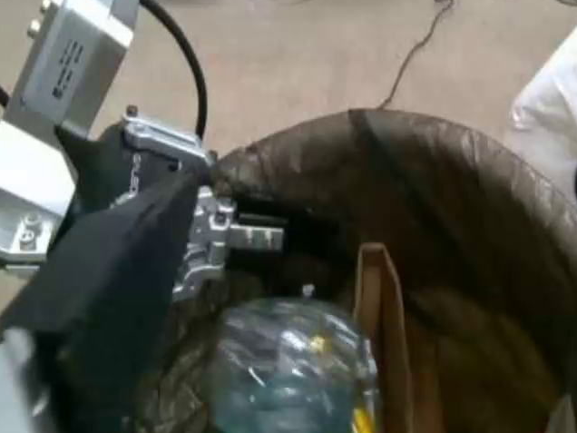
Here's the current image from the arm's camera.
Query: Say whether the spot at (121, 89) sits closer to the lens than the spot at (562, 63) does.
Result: no
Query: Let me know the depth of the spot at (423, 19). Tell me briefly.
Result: Somewhere near 1.44 meters.
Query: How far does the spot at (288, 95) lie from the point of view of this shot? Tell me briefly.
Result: Maybe 1.24 meters.
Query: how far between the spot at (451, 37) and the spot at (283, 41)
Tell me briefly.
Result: Around 0.55 meters.
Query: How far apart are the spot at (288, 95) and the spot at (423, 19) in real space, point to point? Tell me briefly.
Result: The distance is about 0.56 meters.
